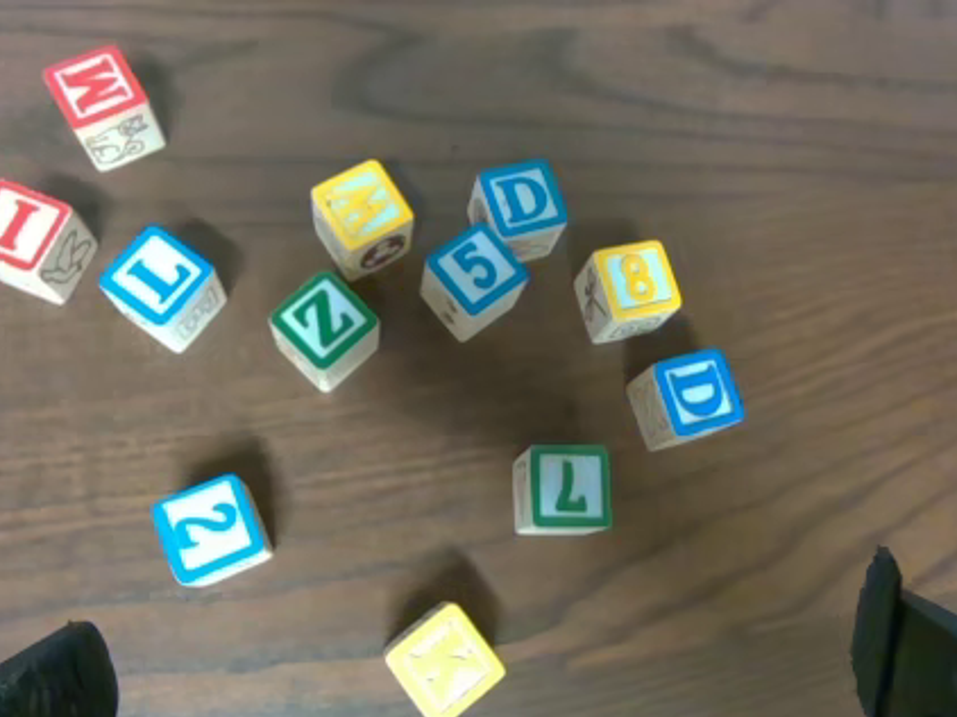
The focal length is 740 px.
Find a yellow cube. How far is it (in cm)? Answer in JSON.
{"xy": [443, 661], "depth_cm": 24.8}
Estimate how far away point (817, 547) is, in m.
0.311
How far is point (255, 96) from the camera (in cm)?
32.4
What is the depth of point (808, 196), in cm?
35.7
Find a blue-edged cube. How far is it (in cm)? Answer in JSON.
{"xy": [207, 518], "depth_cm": 24.8}
